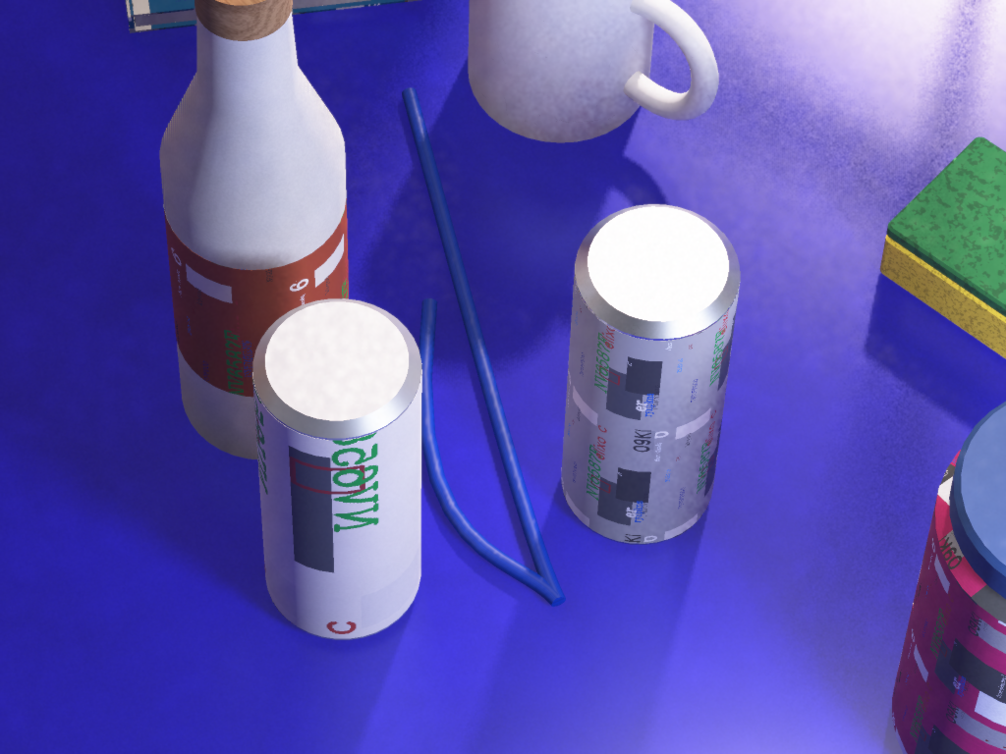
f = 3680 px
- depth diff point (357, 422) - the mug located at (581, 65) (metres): -0.19
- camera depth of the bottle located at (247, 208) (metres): 1.17
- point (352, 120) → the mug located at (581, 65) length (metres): 0.10
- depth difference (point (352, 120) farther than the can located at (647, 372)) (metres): 0.19
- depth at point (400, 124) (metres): 1.37
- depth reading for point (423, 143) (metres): 1.36
